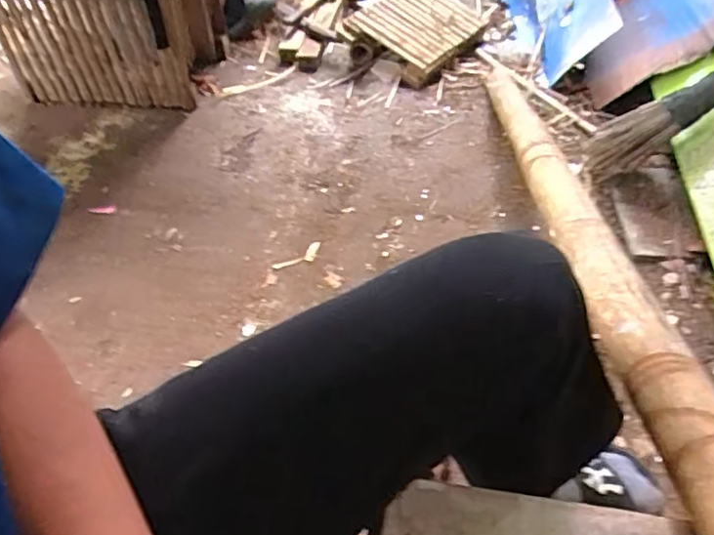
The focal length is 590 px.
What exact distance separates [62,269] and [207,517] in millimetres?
865

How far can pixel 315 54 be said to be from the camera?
1.575 m

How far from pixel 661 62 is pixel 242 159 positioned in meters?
0.957

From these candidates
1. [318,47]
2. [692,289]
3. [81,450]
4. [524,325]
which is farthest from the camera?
[318,47]

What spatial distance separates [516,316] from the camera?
1.239 feet

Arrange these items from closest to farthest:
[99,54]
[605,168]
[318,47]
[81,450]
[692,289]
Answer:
[81,450] → [692,289] → [605,168] → [99,54] → [318,47]

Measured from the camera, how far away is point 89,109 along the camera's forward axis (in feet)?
4.957

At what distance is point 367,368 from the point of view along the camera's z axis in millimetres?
425

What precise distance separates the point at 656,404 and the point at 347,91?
1.146 meters

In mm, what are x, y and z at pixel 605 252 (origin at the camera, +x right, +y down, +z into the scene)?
(294, -18, 694)

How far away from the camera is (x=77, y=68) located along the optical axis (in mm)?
1453

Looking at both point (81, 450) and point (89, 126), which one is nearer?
point (81, 450)

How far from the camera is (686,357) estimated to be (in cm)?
52.3

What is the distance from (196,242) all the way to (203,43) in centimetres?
77.1

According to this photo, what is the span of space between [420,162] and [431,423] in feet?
3.078

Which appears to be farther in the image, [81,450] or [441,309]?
[441,309]

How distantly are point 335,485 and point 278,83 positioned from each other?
1.279m

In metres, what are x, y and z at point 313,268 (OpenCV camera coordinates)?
(-0.081, 0.002, 1.105)

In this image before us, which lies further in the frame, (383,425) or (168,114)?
(168,114)

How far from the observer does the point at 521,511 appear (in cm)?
46.4

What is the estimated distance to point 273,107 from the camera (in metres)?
1.455

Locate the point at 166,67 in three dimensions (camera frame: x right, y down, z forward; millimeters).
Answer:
(-455, -478, 1403)

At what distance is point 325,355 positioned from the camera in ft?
1.398
